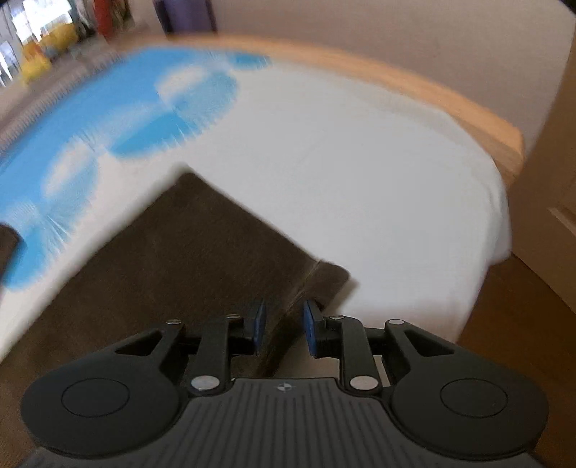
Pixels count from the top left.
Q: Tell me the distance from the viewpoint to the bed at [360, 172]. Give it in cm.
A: Maybe 24.8 centimetres.
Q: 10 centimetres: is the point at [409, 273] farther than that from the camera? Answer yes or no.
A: yes
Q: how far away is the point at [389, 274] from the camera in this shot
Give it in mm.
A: The depth is 192 millimetres.
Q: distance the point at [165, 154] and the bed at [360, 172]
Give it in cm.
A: Around 23.7 centimetres.
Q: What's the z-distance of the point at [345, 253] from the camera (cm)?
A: About 20.7 centimetres.
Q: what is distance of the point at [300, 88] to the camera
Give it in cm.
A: It's about 34.6 centimetres away.
